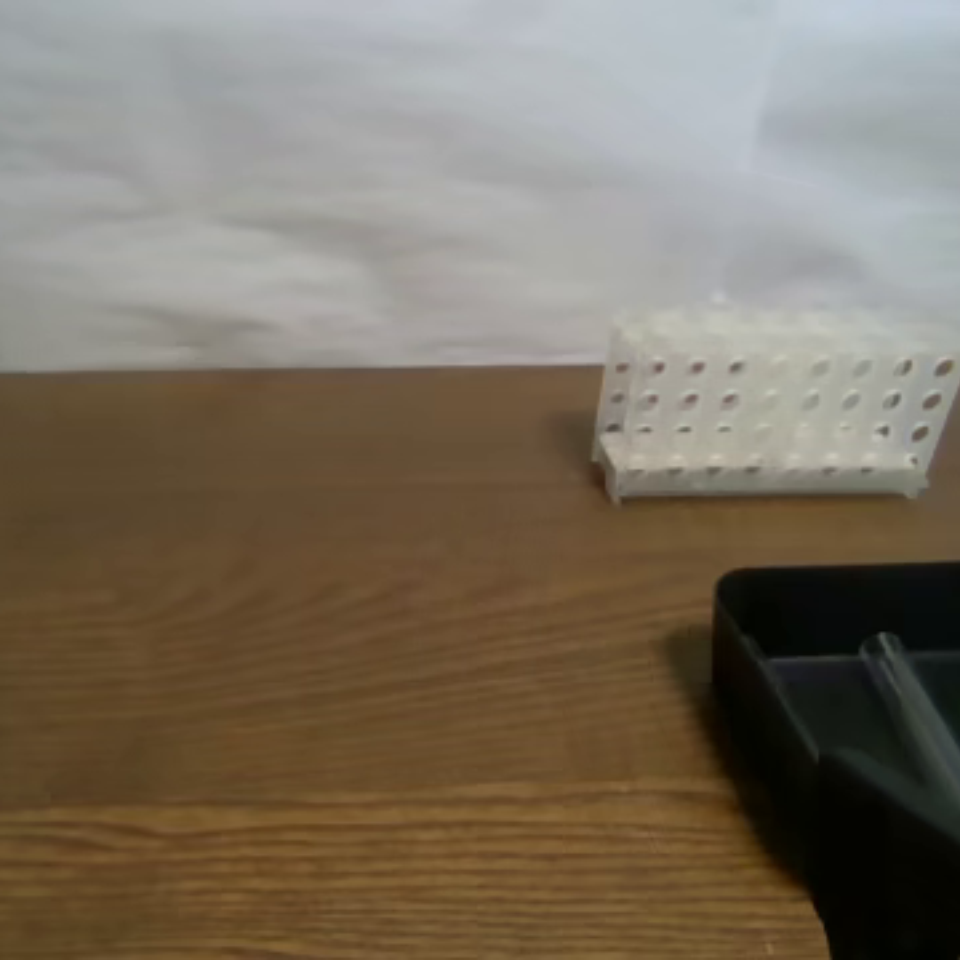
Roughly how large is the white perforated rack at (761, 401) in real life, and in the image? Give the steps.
Real size ≈ 18.7 cm
Opposite edges: (600, 406), (952, 399)
Apparent size = √((952 - 600)² + (406 - 399)²) = 352 px
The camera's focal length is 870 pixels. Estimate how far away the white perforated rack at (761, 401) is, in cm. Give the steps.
Distance from the camera = focal length · real size / apparent size = 870 · 18.7 / 352 = 46.2 cm
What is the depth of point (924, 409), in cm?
46.3
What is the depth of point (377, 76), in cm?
54.1
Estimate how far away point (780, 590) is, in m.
0.353
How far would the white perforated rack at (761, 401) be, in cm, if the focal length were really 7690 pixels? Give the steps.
Distance from the camera = focal length · real size / apparent size = 7690 · 18.7 / 352 = 408.5 cm
